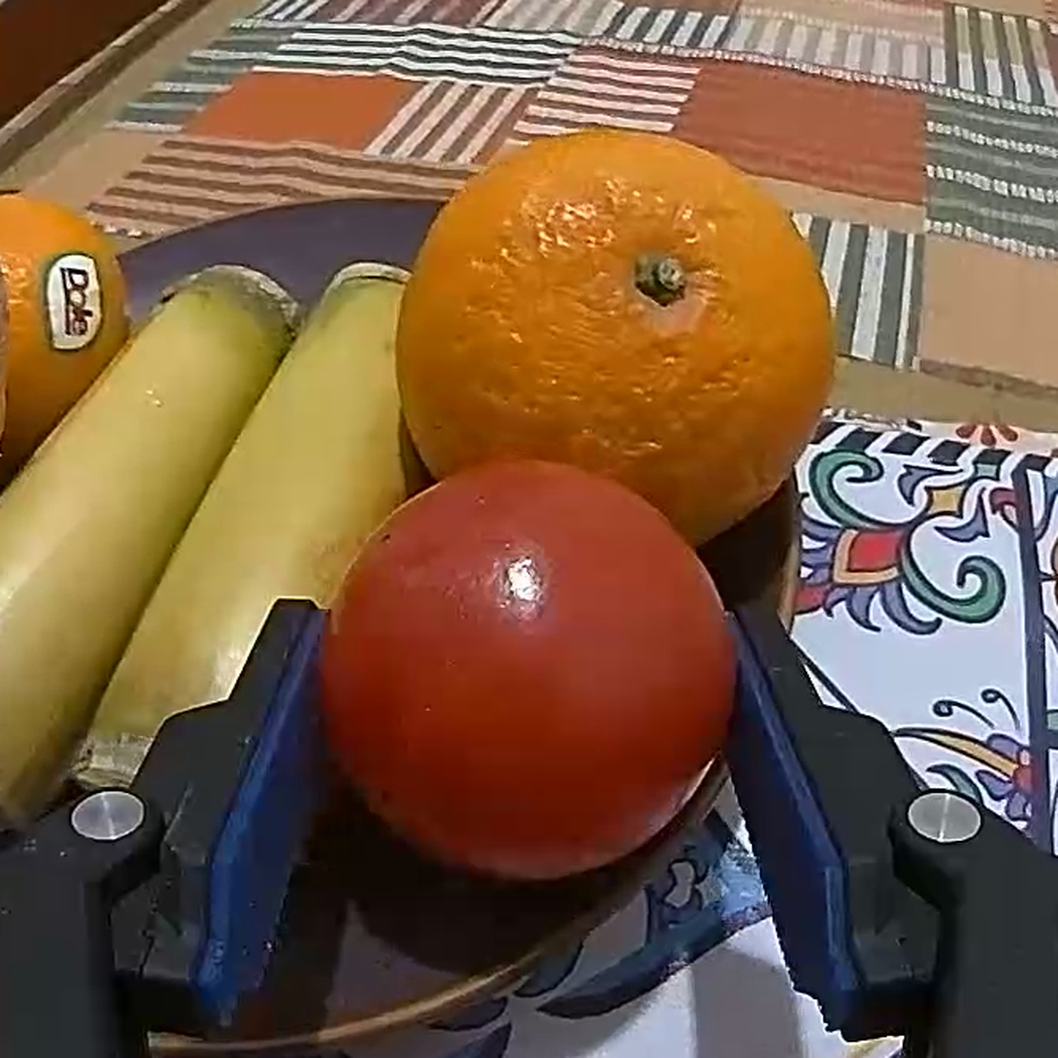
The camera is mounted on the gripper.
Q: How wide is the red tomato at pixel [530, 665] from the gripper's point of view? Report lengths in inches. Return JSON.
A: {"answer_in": 1.8}
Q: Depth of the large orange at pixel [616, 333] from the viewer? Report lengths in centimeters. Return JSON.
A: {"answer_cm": 12.7}
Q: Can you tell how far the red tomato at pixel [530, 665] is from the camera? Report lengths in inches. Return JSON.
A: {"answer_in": 3.6}
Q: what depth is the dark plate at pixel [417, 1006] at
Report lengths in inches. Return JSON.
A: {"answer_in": 4.1}
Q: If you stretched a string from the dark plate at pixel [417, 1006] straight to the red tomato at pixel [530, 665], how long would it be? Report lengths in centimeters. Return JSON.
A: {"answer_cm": 5.2}
